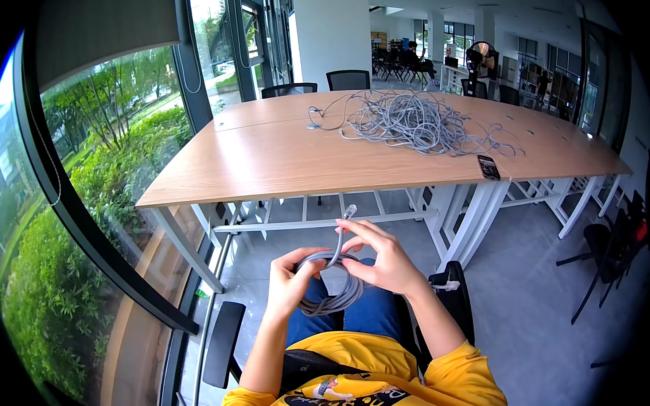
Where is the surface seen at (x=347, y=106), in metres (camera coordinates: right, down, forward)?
(0.110, -0.460, 1.000)

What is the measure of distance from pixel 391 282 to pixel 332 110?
1015mm

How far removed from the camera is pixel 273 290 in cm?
28.7

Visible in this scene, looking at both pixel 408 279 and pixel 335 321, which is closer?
pixel 408 279

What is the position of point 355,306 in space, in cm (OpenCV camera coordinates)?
(8.7, 29.4, 58.7)

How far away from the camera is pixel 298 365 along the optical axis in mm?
365

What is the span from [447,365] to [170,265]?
1571mm

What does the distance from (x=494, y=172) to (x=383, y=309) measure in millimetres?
594

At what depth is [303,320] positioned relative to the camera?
0.545 m

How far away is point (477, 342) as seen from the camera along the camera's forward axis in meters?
0.790

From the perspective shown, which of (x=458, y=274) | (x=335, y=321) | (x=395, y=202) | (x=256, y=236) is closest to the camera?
(x=458, y=274)

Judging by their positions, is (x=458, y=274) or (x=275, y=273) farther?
(x=458, y=274)

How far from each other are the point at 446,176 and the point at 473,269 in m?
0.887

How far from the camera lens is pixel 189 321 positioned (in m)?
0.936

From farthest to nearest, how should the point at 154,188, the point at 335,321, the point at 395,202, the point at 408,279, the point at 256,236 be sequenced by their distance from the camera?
the point at 395,202, the point at 256,236, the point at 154,188, the point at 335,321, the point at 408,279

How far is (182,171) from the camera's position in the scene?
0.775 meters

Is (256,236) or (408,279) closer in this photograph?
(408,279)

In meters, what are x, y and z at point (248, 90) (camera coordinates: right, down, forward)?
(-0.875, -1.296, 2.257)

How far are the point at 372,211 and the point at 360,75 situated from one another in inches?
58.67

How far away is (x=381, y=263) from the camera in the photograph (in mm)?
274

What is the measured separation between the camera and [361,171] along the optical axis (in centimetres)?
68.1

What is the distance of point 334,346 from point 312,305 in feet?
0.584

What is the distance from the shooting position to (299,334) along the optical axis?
51.4 cm
